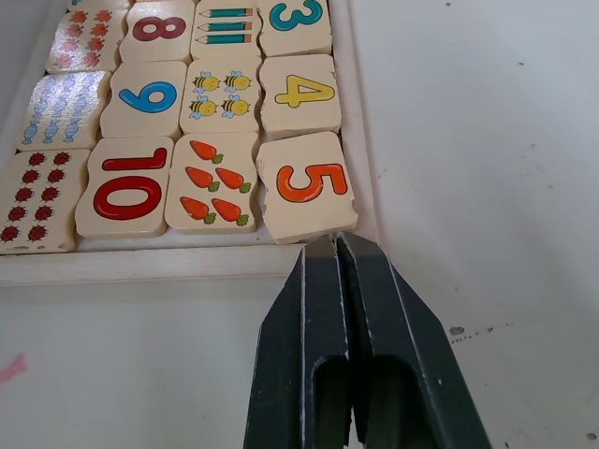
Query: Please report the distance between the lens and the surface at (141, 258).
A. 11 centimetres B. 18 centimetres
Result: A. 11 centimetres
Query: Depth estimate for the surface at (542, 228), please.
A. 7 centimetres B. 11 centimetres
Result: B. 11 centimetres
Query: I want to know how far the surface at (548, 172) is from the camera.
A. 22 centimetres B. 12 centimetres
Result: B. 12 centimetres
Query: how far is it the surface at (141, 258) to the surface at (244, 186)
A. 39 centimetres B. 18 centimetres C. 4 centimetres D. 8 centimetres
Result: C. 4 centimetres
